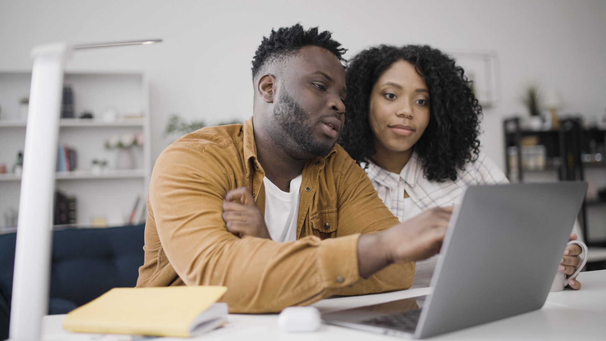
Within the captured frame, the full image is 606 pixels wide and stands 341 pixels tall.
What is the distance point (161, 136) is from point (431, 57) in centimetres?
312

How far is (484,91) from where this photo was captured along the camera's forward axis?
514 centimetres

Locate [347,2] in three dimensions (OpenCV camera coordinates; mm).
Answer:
(479, -1792, 4844)

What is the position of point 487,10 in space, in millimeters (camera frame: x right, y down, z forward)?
(2114, -1831, 5215)

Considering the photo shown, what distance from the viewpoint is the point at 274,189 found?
4.25 feet

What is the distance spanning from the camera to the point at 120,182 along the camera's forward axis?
4.18 m

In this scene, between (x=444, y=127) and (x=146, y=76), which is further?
(x=146, y=76)

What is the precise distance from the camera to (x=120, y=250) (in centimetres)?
166

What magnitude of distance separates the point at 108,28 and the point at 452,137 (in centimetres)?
366

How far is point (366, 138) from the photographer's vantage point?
1.86 metres

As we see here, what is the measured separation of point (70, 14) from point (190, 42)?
111 cm

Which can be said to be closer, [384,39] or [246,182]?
[246,182]

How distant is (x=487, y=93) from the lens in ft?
16.9

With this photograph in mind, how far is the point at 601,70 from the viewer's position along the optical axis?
558cm

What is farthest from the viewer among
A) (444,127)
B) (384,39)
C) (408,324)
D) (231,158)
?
(384,39)

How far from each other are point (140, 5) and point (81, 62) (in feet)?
2.55

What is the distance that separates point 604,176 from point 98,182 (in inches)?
223

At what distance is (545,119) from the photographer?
199 inches

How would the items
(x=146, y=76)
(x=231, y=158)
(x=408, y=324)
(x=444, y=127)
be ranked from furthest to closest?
(x=146, y=76), (x=444, y=127), (x=231, y=158), (x=408, y=324)

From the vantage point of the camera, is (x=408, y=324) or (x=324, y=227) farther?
(x=324, y=227)

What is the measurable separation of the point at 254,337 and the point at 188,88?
4045 millimetres

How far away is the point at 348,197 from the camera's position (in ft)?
4.39

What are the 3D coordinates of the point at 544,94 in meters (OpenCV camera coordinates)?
(2.73, -0.86, 5.15)
